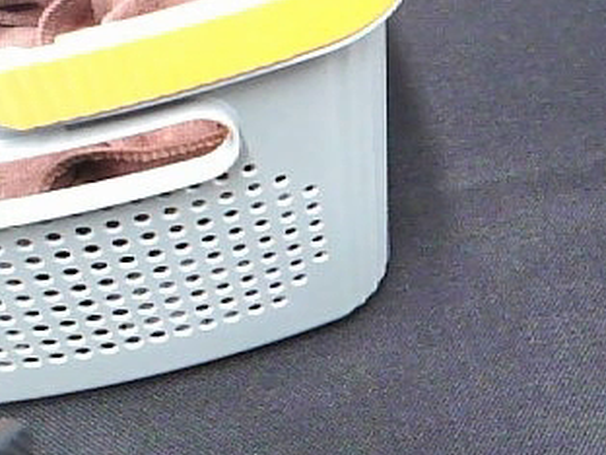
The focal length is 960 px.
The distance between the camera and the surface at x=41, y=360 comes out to 15.9 inches.
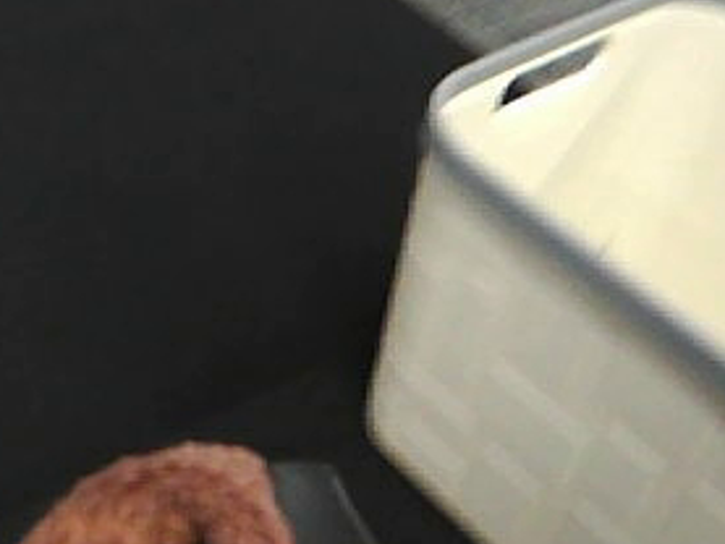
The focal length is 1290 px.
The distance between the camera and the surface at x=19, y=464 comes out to 24.2 inches.
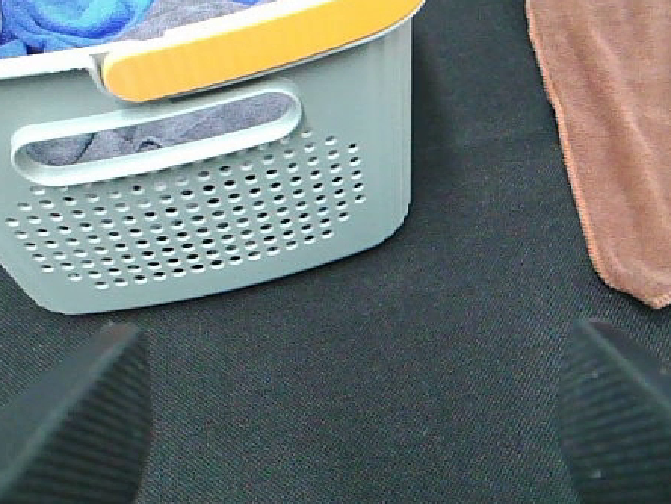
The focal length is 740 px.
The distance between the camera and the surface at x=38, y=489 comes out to 3.3 inches.
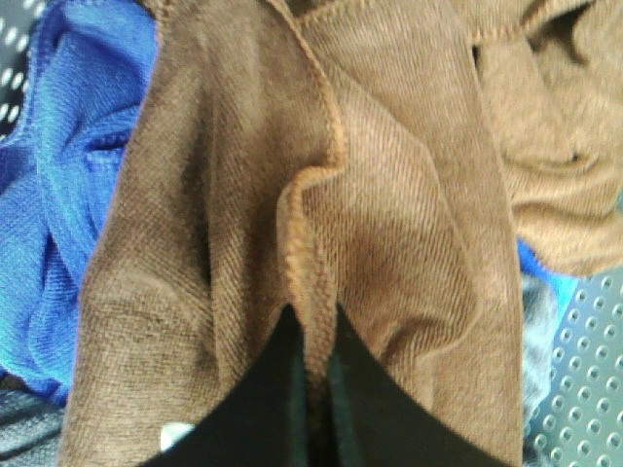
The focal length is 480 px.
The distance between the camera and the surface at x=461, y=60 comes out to 6.6 inches.
